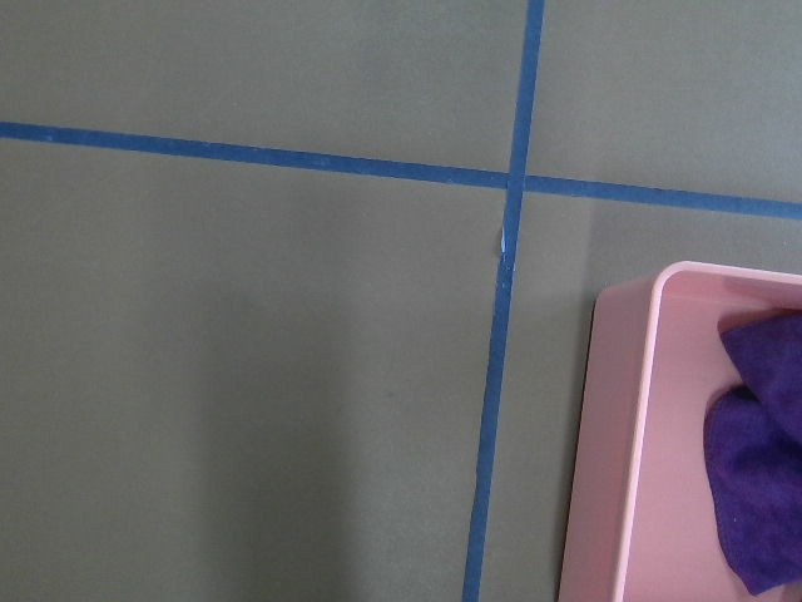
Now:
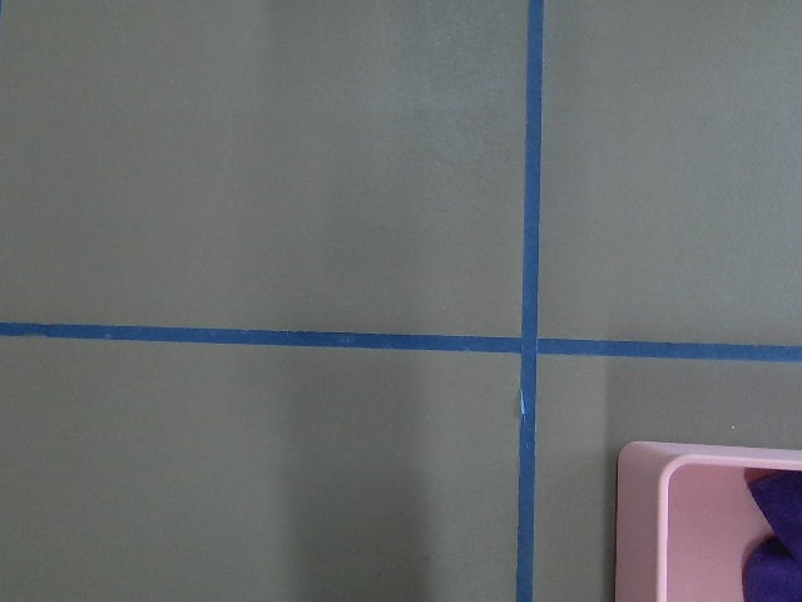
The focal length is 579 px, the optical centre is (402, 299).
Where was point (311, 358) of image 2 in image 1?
[280, 178]
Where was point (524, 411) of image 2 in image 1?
[504, 250]
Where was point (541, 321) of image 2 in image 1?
[531, 157]
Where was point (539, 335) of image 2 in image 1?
[527, 172]
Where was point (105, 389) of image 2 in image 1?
[45, 198]
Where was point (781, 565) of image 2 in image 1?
[745, 410]
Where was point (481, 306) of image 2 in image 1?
[469, 136]
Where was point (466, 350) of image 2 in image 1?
[449, 182]
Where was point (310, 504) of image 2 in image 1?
[271, 334]
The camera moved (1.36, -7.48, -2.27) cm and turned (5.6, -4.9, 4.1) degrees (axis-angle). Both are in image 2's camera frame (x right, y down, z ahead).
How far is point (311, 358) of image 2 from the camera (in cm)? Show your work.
Match in image 1: (280, 178)
Lens distortion: small
With the camera's turn undone = (280, 178) rotated by (-5.6, 4.9, -4.1) degrees = (326, 244)
Parallax in y = 244 - 358 = -114 px
Pixels from centre = 244 - 299 = -55 px
Depth = (focal length · move down - pixels from centre · move ahead) / parallax = (579 · (-7.48) - (-55) · (-2.27)) / (-114) = (-4330.92 - 124.85) / (-114) = -4455.77 / (-114) = 39.1 cm
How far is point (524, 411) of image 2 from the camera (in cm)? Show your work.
Match in image 1: (504, 250)
Lens distortion: small
With the camera's turn undone = (504, 250) rotated by (-5.6, 4.9, -4.1) degrees = (554, 297)
Parallax in y = 297 - 411 = -114 px
Pixels from centre = 297 - 299 = -2 px
Depth = (focal length · move down - pixels from centre · move ahead) / parallax = (579 · (-7.48) - (-2) · (-2.27)) / (-114) = (-4330.92 - 4.54) / (-114) = -4335.46 / (-114) = 38.0 cm
